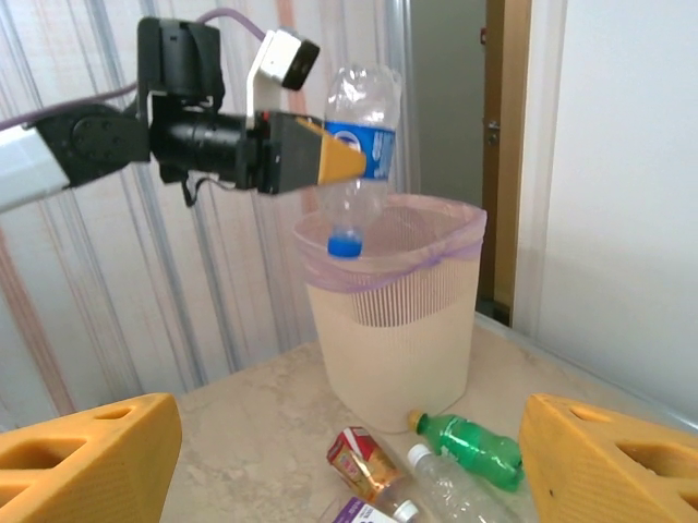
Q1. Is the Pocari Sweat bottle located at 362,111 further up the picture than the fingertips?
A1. Yes

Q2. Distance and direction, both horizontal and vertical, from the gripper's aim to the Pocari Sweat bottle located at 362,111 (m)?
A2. 0.009 m to the right, 0.023 m up

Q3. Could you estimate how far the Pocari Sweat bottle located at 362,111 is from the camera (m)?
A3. Around 0.349 m

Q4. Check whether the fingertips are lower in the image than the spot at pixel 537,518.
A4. No

